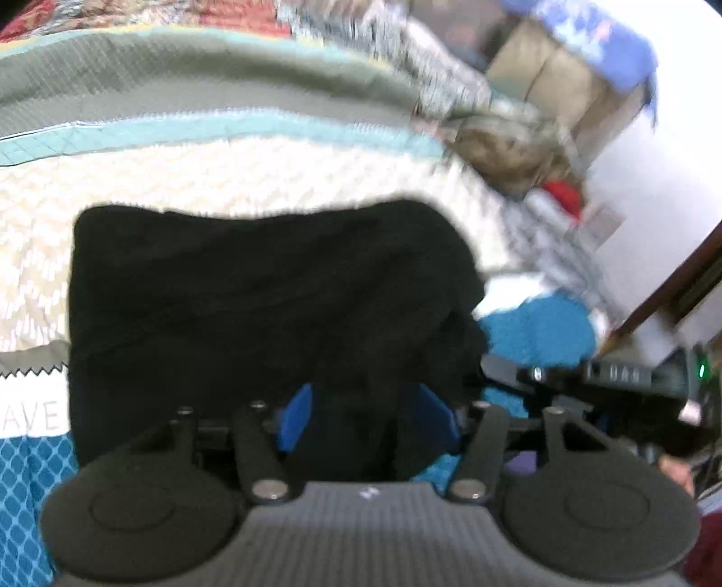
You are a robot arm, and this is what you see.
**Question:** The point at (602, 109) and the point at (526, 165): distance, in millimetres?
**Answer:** Looks like 426 mm.

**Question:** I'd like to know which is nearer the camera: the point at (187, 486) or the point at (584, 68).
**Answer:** The nearer one is the point at (187, 486).

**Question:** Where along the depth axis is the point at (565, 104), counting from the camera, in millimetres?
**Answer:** Depth: 628 mm.

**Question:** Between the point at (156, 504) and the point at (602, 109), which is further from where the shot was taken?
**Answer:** The point at (602, 109), I'd say.

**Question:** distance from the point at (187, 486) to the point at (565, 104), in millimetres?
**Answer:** Estimated: 967 mm.

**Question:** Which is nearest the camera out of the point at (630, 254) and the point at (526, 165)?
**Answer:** The point at (526, 165) is nearer.

